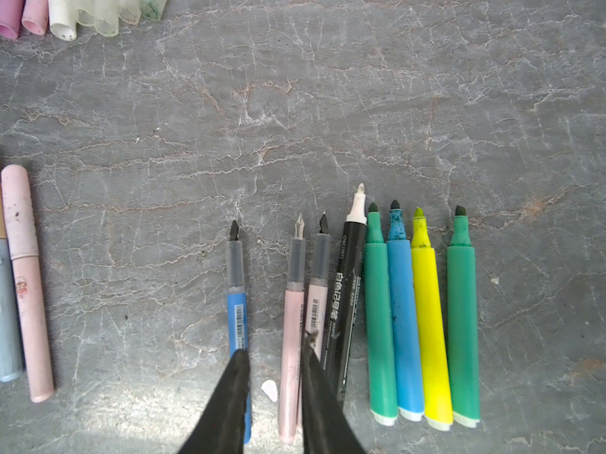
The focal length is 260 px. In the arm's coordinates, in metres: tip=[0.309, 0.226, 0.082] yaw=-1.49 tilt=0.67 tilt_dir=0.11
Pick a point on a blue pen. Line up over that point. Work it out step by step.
Blue pen: pixel (237, 275)
Spot straight below the gripper: (272, 326)
Gap right in the picture ≈ -0.022 m
Gap up in the picture ≈ 0.030 m
Picture right, in the arm's axes = (cos(yaw), sin(yaw)) = (cos(-1.49), sin(-1.49)) = (0.081, -0.997)
Picture up, in the arm's axes = (-sin(yaw), cos(yaw)) = (0.997, 0.081)
Move = gap right × picture right + gap up × picture up = -0.022 × (0.081, -0.997) + 0.030 × (0.997, 0.081) = (0.028, 0.024) m
Target = tip + move = (0.309, 0.226) + (0.028, 0.024) = (0.337, 0.250) m
Length of the move = √(0.028² + 0.024²) = 0.037 m
Lined up to begin with (within 0.02 m)? 0.037 ≥ 0.02, so no
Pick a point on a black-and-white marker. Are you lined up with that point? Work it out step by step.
Black-and-white marker: pixel (345, 290)
Spot straight below the gripper: (272, 326)
Gap right in the picture ≈ 0.045 m
Gap up in the picture ≈ 0.020 m
Picture right, in the arm's axes = (cos(yaw), sin(yaw)) = (cos(-1.49), sin(-1.49)) = (0.081, -0.997)
Picture up, in the arm's axes = (-sin(yaw), cos(yaw)) = (0.997, 0.081)
Move = gap right × picture right + gap up × picture up = 0.045 × (0.081, -0.997) + 0.020 × (0.997, 0.081) = (0.024, -0.043) m
Target = tip + move = (0.309, 0.226) + (0.024, -0.043) = (0.333, 0.183) m
Length of the move = √(0.024² + (-0.043)²) = 0.049 m
Lined up (within 0.02 m)? 0.049 ≥ 0.02, so no
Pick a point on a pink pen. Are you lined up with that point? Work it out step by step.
Pink pen: pixel (296, 290)
Spot straight below the gripper: (272, 326)
Gap right in the picture ≈ 0.016 m
Gap up in the picture ≈ 0.021 m
Picture right, in the arm's axes = (cos(yaw), sin(yaw)) = (cos(-1.49), sin(-1.49)) = (0.081, -0.997)
Picture up, in the arm's axes = (-sin(yaw), cos(yaw)) = (0.997, 0.081)
Move = gap right × picture right + gap up × picture up = 0.016 × (0.081, -0.997) + 0.021 × (0.997, 0.081) = (0.022, -0.014) m
Target = tip + move = (0.309, 0.226) + (0.022, -0.014) = (0.331, 0.212) m
Length of the move = √(0.022² + (-0.014)²) = 0.026 m
Lined up (within 0.02 m)? 0.026 ≥ 0.02, so no
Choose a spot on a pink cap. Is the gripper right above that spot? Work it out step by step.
Pink cap: pixel (19, 212)
Spot straight below the gripper: (272, 326)
Gap right in the picture ≈ -0.158 m
Gap up in the picture ≈ 0.066 m
Picture right, in the arm's axes = (cos(yaw), sin(yaw)) = (cos(-1.49), sin(-1.49)) = (0.081, -0.997)
Picture up, in the arm's axes = (-sin(yaw), cos(yaw)) = (0.997, 0.081)
Move = gap right × picture right + gap up × picture up = -0.158 × (0.081, -0.997) + 0.066 × (0.997, 0.081) = (0.053, 0.163) m
Target = tip + move = (0.309, 0.226) + (0.053, 0.163) = (0.362, 0.389) m
Length of the move = √(0.053² + 0.163²) = 0.171 m
Lined up (within 0.02 m)? 0.171 ≥ 0.02, so no
